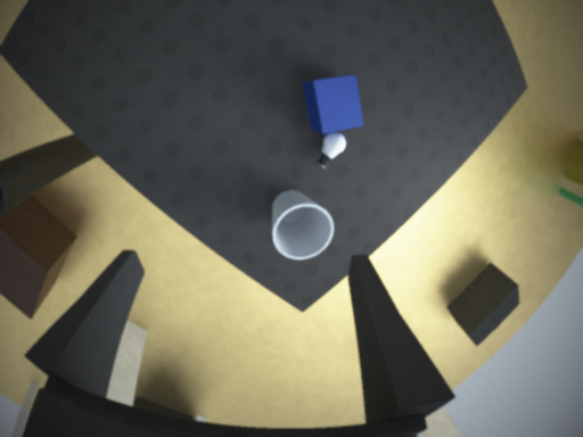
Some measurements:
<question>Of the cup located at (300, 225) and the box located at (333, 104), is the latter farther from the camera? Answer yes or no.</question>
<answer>no</answer>
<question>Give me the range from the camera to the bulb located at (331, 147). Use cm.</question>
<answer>about 34.0 cm</answer>
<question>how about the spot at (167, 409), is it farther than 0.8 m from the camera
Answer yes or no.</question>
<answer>yes</answer>
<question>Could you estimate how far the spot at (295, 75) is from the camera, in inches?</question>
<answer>about 12.4 in</answer>
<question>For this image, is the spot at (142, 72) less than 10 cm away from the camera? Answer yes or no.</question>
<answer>no</answer>
